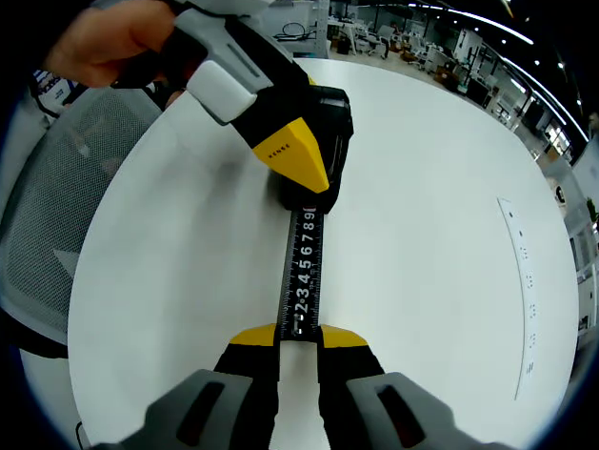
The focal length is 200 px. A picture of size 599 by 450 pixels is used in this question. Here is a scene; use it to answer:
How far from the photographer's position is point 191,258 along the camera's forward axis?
14.6 centimetres

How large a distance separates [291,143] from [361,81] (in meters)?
0.36

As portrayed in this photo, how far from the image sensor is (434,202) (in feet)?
0.58

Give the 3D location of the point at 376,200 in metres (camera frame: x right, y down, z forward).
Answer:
(0.070, -0.022, 0.174)

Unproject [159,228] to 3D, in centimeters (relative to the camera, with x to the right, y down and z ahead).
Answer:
(-13.3, 0.2, 15.9)

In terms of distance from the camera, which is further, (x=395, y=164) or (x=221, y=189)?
(x=395, y=164)

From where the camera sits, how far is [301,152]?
0.10m

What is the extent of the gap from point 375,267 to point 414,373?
94 millimetres

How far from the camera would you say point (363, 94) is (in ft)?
0.94

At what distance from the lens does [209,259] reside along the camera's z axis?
0.479ft

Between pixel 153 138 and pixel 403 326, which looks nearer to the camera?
pixel 403 326

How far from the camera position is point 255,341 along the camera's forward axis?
0.08 meters

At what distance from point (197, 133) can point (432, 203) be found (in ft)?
0.97

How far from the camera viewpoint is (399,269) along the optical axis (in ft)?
0.47

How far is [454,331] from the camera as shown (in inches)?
4.56

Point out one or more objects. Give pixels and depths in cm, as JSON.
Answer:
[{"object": "blade", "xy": [301, 263], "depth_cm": 12.9}]

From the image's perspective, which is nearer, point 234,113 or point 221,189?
point 234,113

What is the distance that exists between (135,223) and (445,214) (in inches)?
12.73
